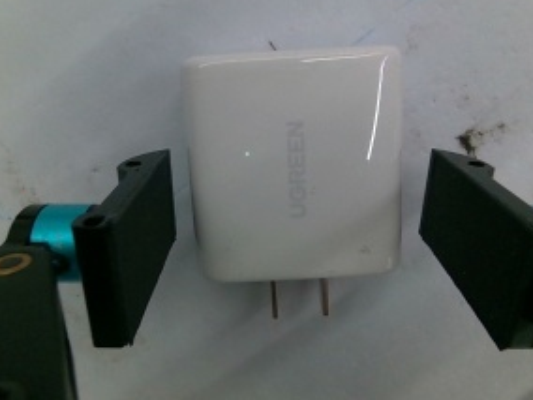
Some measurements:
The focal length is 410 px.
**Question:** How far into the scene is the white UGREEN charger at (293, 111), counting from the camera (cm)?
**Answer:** Around 8.5 cm.

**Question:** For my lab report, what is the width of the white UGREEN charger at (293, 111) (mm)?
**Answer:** About 45 mm across.

